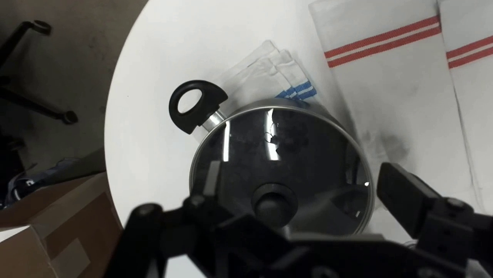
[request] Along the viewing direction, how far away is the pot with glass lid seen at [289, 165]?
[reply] 0.362 metres.
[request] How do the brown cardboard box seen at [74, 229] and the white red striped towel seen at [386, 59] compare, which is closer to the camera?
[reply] The white red striped towel.
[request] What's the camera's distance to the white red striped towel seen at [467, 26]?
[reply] 0.378 metres.
